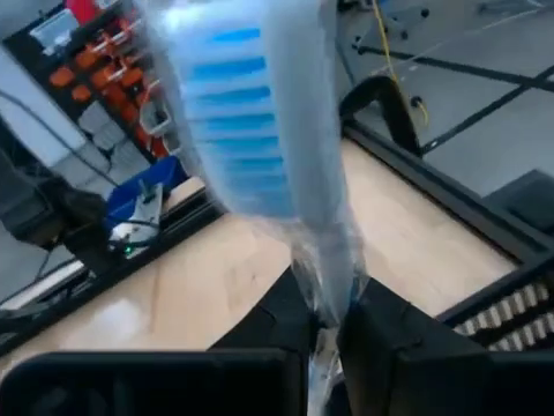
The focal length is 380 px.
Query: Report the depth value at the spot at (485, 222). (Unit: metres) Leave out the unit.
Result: 0.261
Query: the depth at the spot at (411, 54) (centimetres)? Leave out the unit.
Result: 274.5
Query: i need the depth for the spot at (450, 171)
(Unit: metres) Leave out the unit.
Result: 1.595
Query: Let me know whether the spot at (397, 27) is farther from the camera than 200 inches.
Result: no
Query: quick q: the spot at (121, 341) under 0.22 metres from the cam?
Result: no
